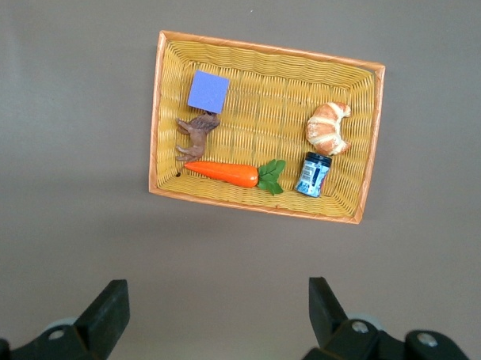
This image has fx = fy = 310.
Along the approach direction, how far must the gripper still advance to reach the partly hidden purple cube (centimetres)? 38.0 centimetres
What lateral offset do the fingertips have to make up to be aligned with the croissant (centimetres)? 16.4 centimetres right
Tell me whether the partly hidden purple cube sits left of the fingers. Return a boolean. True
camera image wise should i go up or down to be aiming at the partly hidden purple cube Up
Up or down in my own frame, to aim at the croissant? Up
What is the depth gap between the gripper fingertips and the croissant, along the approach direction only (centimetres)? 39.9 centimetres
